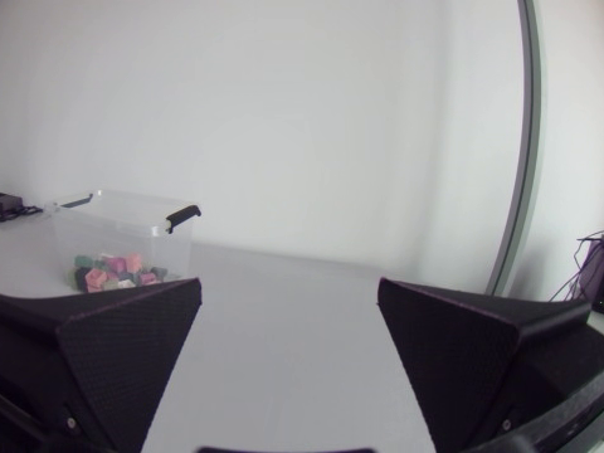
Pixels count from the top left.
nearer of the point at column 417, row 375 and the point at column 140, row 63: the point at column 417, row 375
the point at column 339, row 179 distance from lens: 0.774 m
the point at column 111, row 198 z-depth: 0.534 m
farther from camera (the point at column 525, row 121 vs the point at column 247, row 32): the point at column 247, row 32
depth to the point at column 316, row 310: 0.557 m
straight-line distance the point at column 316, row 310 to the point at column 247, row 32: 0.740 m
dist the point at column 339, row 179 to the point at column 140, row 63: 0.708 m
